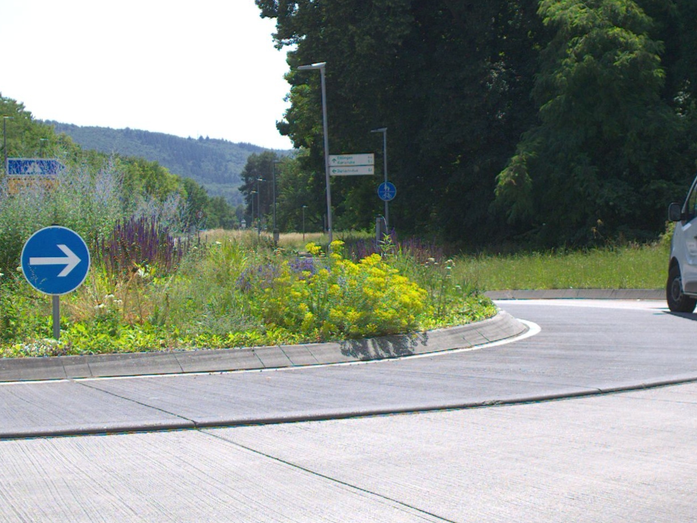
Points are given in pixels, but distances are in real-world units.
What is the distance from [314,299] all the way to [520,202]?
46.6 meters

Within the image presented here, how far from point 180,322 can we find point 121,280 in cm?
96

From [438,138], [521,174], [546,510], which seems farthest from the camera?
[438,138]

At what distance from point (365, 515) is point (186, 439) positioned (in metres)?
2.76

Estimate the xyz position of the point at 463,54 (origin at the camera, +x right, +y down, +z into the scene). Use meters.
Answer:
(3.89, -6.93, 63.35)

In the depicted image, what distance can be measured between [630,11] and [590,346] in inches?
1521

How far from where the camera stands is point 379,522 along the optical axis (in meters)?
9.02

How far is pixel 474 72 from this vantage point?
62.5m

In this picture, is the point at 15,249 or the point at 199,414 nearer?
the point at 199,414

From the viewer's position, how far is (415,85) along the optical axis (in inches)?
2736

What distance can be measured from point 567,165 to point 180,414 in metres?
42.8

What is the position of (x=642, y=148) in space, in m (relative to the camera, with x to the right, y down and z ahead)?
(8.53, -3.25, 54.76)

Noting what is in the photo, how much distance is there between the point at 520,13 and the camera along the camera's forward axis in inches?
2549

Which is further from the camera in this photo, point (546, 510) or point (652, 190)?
point (652, 190)

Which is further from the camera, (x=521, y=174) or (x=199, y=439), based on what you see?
(x=521, y=174)

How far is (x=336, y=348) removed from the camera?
16.3m

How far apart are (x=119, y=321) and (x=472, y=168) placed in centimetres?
5202

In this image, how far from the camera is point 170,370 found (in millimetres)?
15165

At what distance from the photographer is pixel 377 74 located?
202ft

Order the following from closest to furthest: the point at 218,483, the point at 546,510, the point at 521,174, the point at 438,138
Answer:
1. the point at 546,510
2. the point at 218,483
3. the point at 521,174
4. the point at 438,138

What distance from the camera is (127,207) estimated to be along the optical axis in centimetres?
1973

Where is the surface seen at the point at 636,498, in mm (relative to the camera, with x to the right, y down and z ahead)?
(1479, 1207, 9708)

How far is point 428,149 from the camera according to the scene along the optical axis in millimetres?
65739
